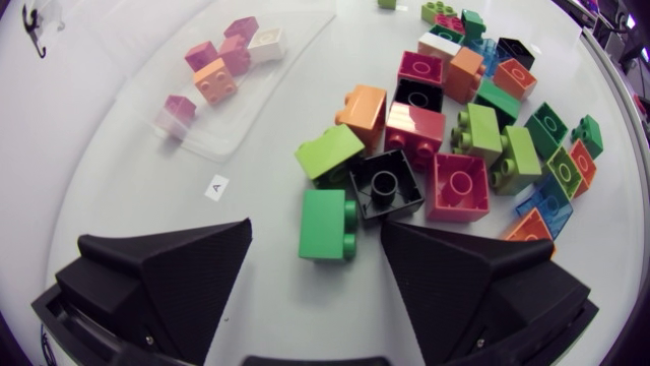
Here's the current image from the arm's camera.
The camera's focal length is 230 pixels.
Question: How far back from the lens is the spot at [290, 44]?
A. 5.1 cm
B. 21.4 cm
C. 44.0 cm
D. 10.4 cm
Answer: B

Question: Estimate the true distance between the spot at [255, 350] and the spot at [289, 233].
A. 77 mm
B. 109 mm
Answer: A

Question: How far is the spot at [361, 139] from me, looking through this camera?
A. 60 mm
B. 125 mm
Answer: B

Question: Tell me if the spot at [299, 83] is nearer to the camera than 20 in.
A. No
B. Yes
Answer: B

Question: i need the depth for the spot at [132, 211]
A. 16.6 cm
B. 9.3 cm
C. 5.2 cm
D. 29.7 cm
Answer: A

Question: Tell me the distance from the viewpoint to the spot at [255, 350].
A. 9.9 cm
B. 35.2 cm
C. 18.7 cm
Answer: A

